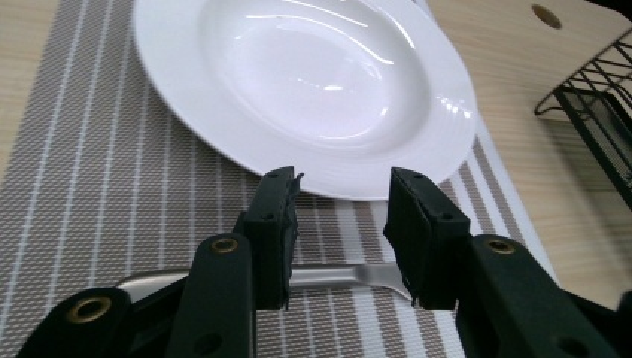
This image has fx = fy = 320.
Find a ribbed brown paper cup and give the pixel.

no ribbed brown paper cup visible

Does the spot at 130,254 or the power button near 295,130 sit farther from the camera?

not in frame

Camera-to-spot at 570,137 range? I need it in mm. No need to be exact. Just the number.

303

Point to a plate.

313,82

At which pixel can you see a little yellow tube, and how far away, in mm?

not in the image

